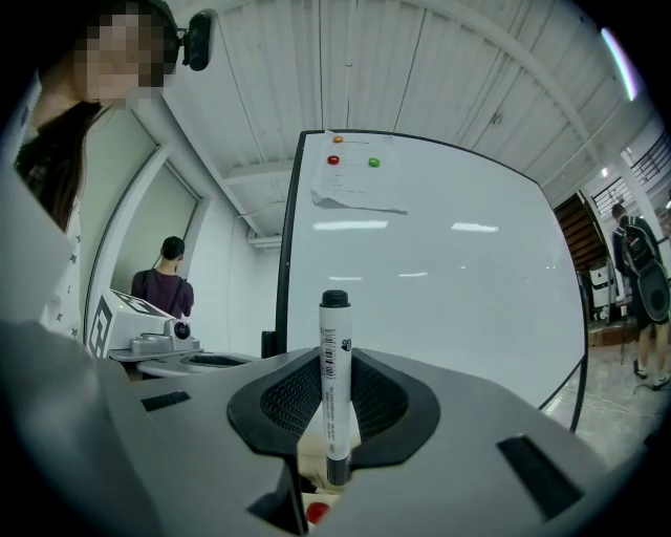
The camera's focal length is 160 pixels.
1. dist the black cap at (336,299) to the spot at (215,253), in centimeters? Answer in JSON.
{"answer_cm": 216}
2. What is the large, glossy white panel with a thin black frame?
A whiteboard
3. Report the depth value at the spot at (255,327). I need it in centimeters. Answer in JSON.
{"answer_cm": 243}
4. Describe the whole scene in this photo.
A gripper holds a white marker with a black cap upright in front of a large whiteboard, which has a sheet of paper and a few colourful magnets near its top left. A person with long dark hair is close to the camera at the upper left, and two other people are further back, one on each side. The room has a white ribbed ceiling.
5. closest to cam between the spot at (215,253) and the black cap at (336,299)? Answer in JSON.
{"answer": "black cap at (336,299)"}
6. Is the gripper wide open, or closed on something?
Closed on something
